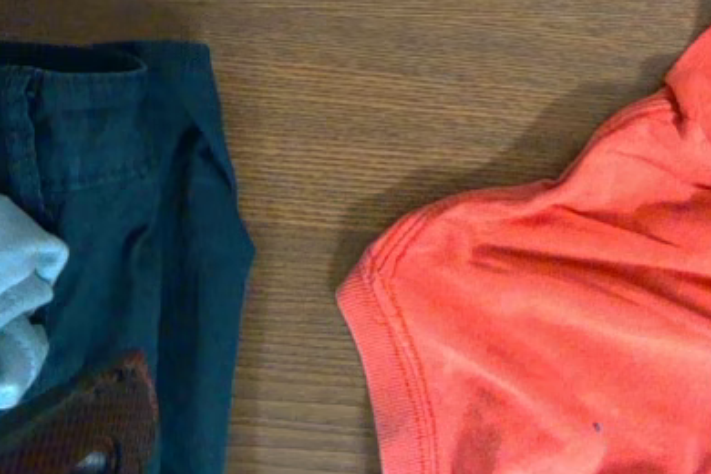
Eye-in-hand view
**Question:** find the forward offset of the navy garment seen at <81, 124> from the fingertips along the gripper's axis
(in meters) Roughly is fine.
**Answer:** About 0.10 meters.

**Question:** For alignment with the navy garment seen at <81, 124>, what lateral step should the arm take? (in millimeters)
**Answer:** Left: 115 millimeters.

